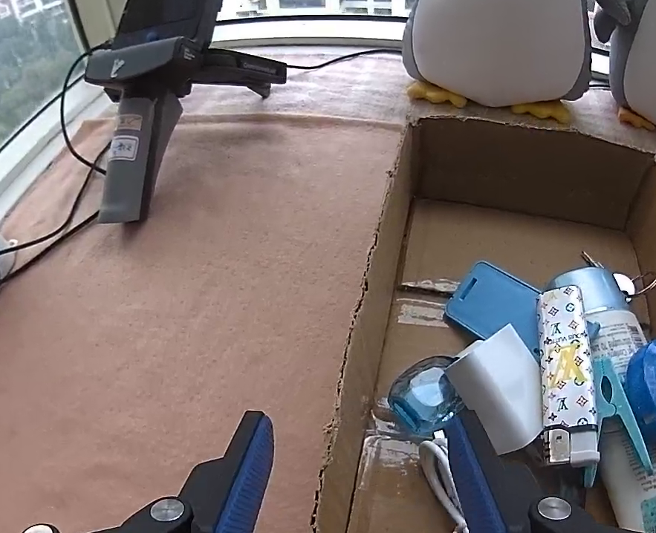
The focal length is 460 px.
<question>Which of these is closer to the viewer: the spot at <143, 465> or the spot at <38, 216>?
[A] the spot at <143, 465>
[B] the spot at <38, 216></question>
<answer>A</answer>
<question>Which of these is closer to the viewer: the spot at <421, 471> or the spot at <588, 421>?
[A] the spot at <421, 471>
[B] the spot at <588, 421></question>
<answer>B</answer>
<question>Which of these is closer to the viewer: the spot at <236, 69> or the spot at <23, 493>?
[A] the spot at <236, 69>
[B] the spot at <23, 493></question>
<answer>B</answer>
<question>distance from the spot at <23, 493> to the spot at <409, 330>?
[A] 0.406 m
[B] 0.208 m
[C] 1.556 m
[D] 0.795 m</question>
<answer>B</answer>
